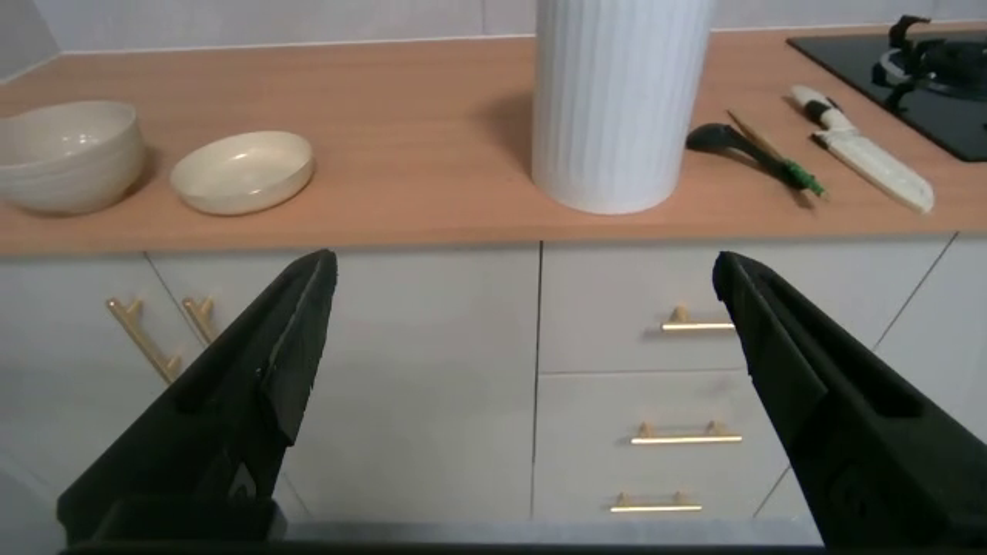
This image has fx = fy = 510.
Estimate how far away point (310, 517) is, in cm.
82.8
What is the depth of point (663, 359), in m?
0.546
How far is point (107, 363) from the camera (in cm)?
54.7
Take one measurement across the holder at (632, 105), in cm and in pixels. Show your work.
Physical size ≈ 12.2 cm
Edge pixels: (534, 102), (693, 108)
Size in the image = √((693 - 534)² + (108 - 102)²) = 159 px
